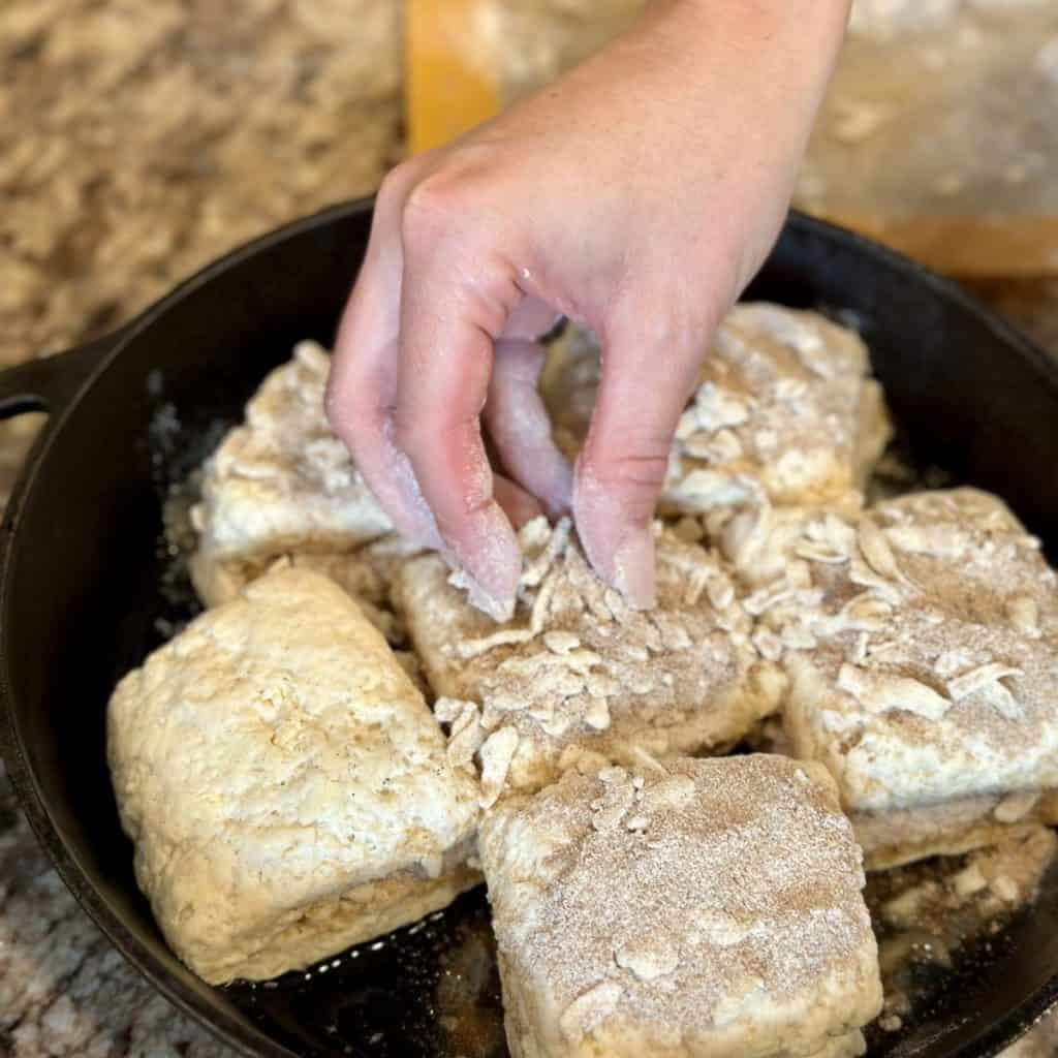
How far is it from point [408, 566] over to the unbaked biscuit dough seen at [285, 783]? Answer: ~6.2 cm
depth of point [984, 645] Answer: Looks like 36.2 cm.
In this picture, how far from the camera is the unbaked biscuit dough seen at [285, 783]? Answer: 34.3 cm.
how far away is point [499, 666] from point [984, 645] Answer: Estimated: 9.3 cm.
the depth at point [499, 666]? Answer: 36.0 cm, roughly.
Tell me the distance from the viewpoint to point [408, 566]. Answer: The depth is 38.7 cm.
